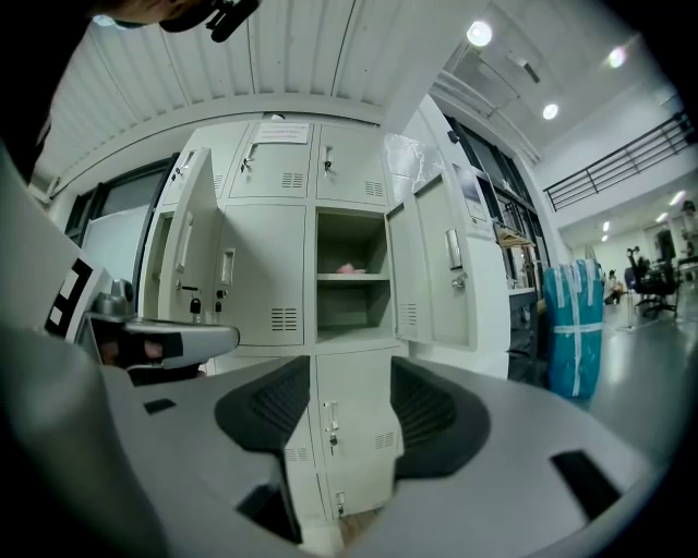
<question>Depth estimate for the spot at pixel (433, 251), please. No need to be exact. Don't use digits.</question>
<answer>Three hundred eighty-one millimetres.</answer>
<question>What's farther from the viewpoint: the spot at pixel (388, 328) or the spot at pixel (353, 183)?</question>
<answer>The spot at pixel (388, 328).</answer>
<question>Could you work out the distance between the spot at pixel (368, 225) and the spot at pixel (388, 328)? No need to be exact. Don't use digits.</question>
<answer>Four hundred twenty-four millimetres.</answer>
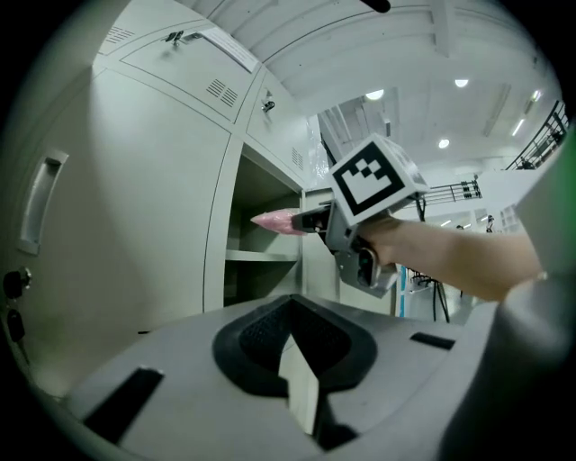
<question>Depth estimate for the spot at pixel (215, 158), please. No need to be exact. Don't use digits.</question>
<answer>One hundred eighty-eight millimetres.</answer>
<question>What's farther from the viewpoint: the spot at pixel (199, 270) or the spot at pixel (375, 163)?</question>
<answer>The spot at pixel (199, 270).</answer>
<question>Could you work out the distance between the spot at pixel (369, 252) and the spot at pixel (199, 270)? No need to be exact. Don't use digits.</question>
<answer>Two hundred eleven millimetres.</answer>
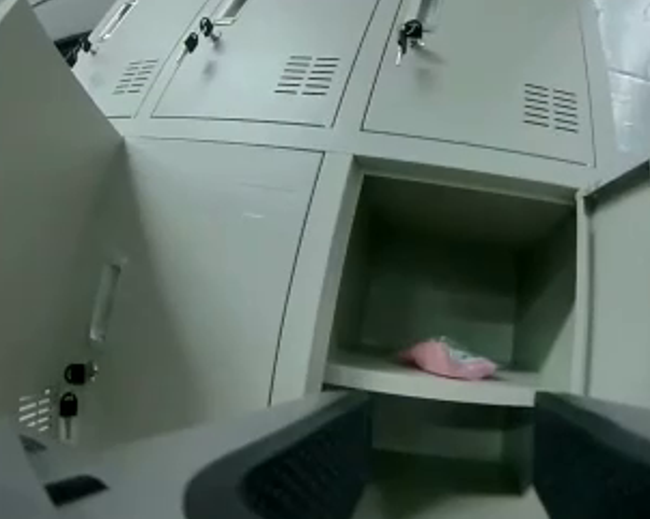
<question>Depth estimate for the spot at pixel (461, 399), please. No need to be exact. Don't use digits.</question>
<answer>Two hundred ninety-five millimetres.</answer>
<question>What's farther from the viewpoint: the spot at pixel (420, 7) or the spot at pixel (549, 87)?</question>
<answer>The spot at pixel (420, 7).</answer>
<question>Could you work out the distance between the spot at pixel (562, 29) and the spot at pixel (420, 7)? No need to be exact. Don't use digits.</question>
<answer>Two hundred one millimetres.</answer>
